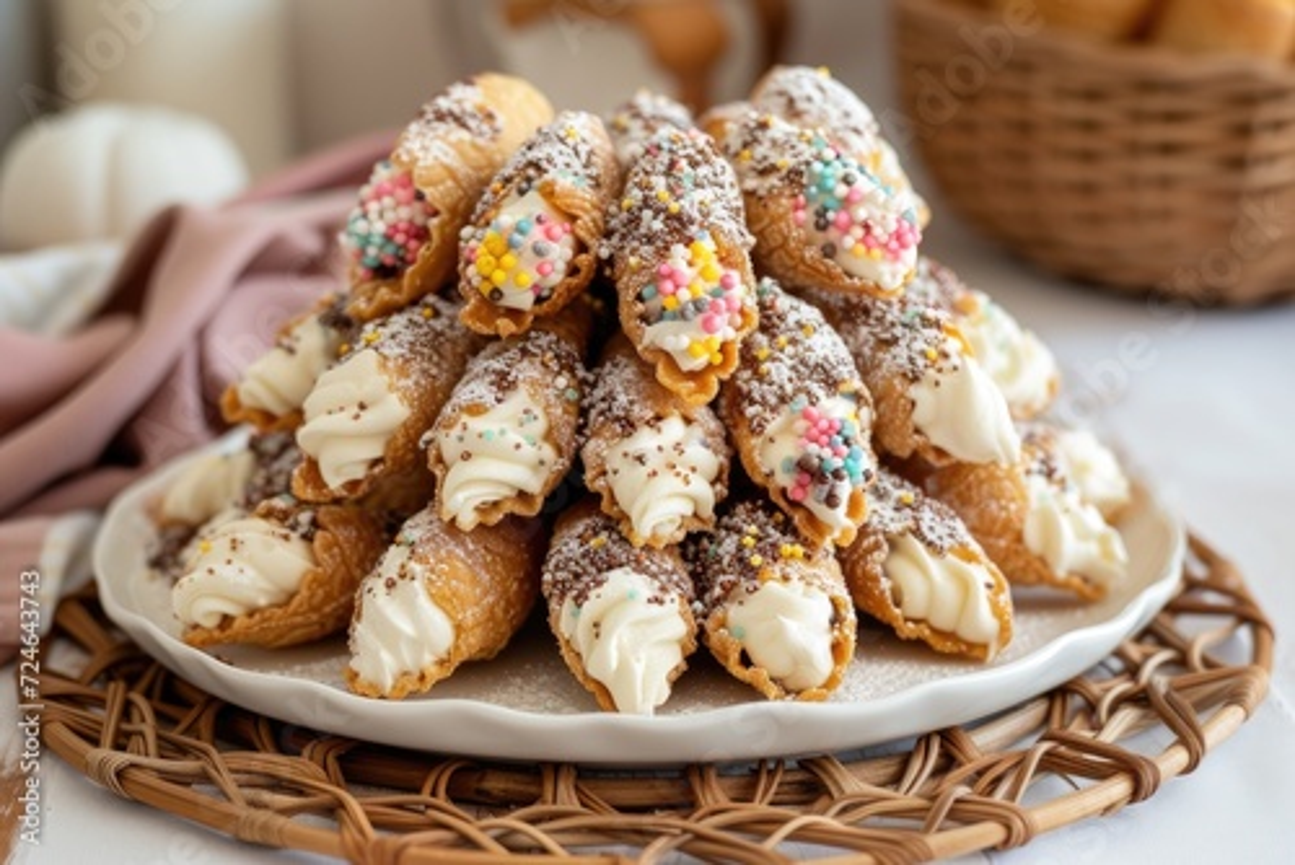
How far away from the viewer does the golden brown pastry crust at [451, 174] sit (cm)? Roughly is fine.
Close to 75 centimetres.
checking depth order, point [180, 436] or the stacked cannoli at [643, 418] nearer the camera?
The closer one is the stacked cannoli at [643, 418].
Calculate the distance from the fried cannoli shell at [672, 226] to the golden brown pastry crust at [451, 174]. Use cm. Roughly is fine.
They're about 8 centimetres apart.
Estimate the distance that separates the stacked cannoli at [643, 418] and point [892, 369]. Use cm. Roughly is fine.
I'd say 8 centimetres.
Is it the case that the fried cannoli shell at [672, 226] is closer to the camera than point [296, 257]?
yes
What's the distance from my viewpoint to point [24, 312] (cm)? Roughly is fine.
I'd say 101 centimetres.
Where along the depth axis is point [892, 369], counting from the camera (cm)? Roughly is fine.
I'd say 73 centimetres.
